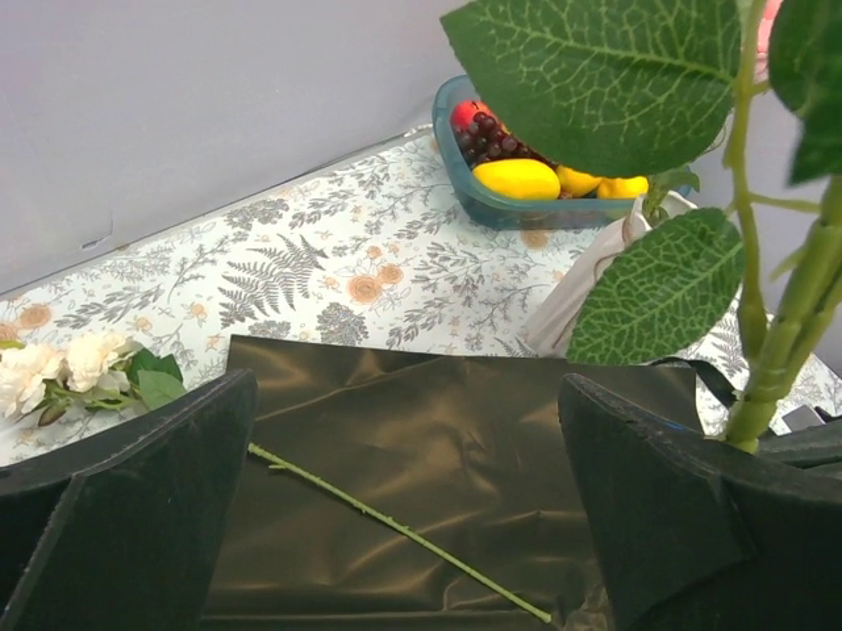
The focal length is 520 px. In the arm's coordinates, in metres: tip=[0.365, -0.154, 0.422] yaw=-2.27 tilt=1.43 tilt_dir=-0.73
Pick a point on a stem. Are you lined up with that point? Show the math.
Stem: at (279, 463)
Going straight down, the gripper lands at: (319, 557)
Offset right in the image ≈ -0.047 m
Offset up in the image ≈ 0.084 m
Image right, in the arm's axes = (cos(yaw), sin(yaw)) = (cos(-2.27), sin(-2.27)) = (-0.644, -0.765)
Image up, in the arm's axes = (-sin(yaw), cos(yaw)) = (0.765, -0.644)
Move = offset right * image right + offset up * image up = -0.047 * (-0.644, -0.765) + 0.084 * (0.765, -0.644) = (0.095, -0.018) m
Goal = tip + move = (0.365, -0.154) + (0.095, -0.018) = (0.460, -0.172) m
Length of the move = sqrt(0.095^2 + (-0.018)^2) = 0.097 m
Lined up (within 0.02 m)? 0.097 >= 0.02, so no
